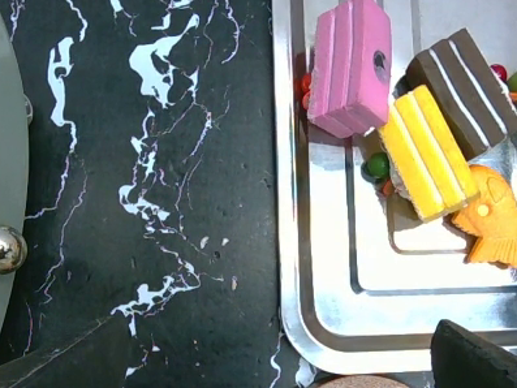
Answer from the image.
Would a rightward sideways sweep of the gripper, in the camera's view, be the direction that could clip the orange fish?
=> yes
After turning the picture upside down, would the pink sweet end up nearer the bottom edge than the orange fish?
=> yes
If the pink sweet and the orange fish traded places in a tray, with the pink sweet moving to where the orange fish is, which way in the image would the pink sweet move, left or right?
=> right
